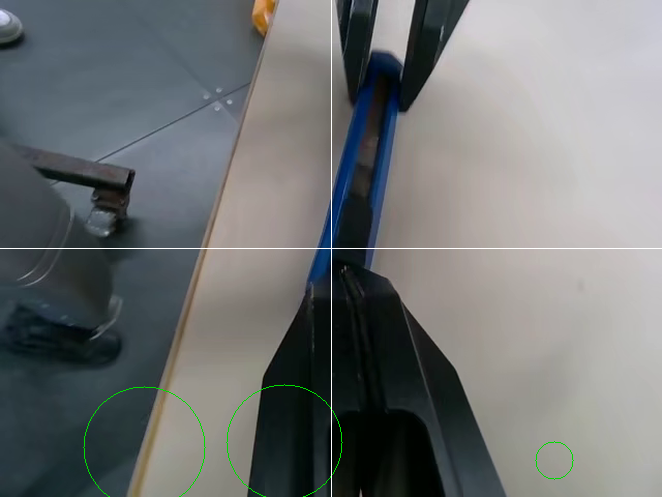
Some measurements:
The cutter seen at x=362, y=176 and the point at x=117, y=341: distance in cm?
77.6
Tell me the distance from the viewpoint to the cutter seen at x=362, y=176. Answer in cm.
12.0
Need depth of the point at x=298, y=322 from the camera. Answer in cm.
7.4
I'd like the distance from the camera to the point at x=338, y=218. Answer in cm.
10.8
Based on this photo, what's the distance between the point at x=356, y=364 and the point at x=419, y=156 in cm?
10.8
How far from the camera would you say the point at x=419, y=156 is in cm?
15.2
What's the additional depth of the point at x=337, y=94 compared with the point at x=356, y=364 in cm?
9.3
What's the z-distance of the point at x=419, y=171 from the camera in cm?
14.9
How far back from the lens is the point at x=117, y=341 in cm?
75.8
